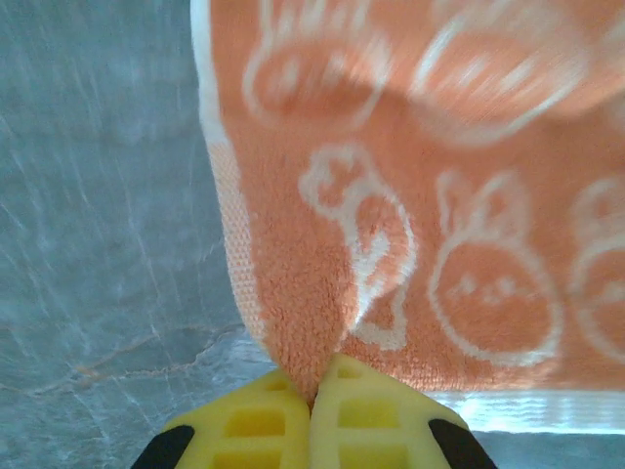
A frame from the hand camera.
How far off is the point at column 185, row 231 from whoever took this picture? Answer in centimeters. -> The point at column 185, row 231 sits about 14.7 cm away.
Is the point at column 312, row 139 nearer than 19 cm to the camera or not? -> Yes.
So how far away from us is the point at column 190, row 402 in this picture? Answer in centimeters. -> About 16.1 cm.
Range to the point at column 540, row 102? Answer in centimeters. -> Estimated at 12.6 cm.
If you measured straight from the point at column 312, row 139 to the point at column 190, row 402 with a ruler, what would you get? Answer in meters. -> Estimated: 0.119 m.
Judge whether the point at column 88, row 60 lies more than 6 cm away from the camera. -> Yes.
